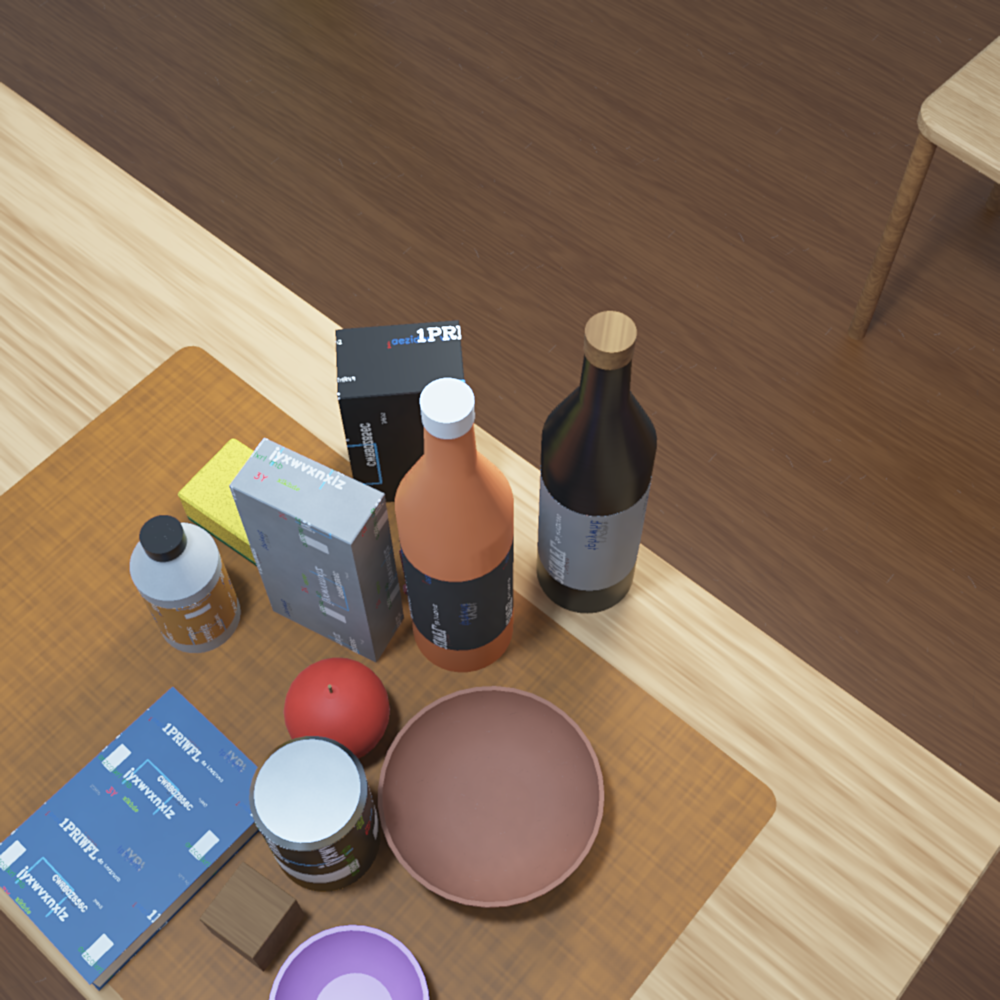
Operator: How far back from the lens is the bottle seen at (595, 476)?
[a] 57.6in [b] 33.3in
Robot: [b] 33.3in
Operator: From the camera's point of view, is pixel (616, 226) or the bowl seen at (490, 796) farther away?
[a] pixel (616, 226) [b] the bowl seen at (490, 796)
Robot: [a] pixel (616, 226)
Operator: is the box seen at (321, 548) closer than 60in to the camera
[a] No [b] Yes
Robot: [b] Yes
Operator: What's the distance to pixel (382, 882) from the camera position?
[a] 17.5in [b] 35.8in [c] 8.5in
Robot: [b] 35.8in
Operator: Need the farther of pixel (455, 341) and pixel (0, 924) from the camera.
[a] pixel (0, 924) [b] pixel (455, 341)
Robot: [a] pixel (0, 924)
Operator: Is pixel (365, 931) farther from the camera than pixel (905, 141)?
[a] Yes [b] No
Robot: [b] No
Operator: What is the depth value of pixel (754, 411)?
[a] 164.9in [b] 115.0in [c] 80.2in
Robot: [c] 80.2in
